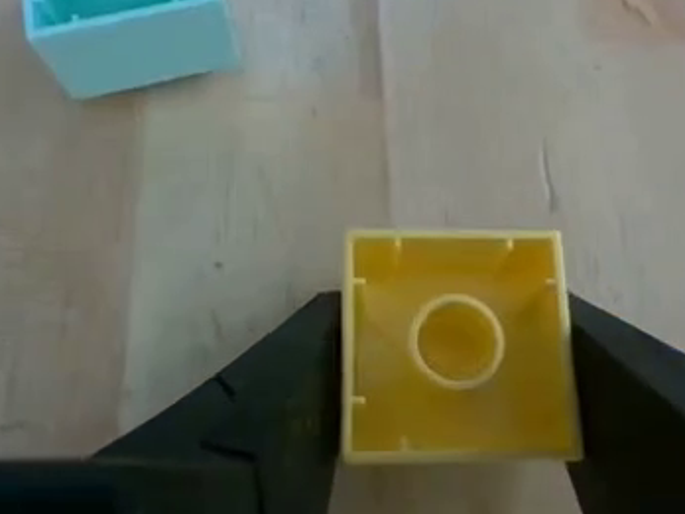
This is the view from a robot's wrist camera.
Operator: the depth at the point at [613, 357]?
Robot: roughly 7.8 cm
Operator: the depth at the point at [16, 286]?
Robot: roughly 11.5 cm
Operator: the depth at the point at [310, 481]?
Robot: roughly 8.4 cm
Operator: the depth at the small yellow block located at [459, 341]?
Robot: roughly 9.4 cm
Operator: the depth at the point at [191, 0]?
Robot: roughly 10.5 cm
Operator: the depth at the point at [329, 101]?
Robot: roughly 12.6 cm
